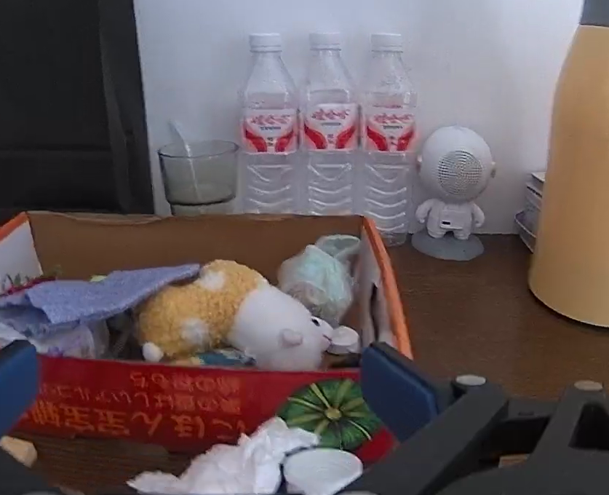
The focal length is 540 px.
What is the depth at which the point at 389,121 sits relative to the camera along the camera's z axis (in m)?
0.539

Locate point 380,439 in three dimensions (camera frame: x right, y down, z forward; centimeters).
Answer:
(4.6, 10.7, 29.2)

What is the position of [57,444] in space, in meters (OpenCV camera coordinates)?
(-0.149, 0.126, 0.297)

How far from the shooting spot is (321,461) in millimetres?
276

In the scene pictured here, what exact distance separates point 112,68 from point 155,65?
0.099 metres

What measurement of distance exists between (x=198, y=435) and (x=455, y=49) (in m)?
0.480

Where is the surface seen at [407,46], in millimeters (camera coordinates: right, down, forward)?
(120, -217, 560)

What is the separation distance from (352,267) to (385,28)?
27.3 centimetres

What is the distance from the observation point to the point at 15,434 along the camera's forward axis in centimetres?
29.7

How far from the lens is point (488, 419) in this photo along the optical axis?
0.270ft

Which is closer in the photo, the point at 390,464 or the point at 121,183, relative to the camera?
the point at 390,464

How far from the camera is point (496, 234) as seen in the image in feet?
2.088

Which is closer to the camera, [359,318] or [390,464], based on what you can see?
[390,464]

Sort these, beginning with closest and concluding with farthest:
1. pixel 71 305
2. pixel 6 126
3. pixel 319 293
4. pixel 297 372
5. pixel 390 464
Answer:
pixel 390 464
pixel 297 372
pixel 71 305
pixel 319 293
pixel 6 126

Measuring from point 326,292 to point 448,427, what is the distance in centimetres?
31.9

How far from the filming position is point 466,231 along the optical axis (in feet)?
1.910

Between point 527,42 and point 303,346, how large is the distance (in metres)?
0.444

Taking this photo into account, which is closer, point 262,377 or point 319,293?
point 262,377

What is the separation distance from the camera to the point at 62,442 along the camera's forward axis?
299 millimetres

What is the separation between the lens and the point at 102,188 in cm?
50.2

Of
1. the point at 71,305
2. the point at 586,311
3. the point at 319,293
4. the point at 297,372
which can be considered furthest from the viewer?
the point at 586,311

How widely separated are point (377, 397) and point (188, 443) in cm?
20.5

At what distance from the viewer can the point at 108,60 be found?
46.4cm
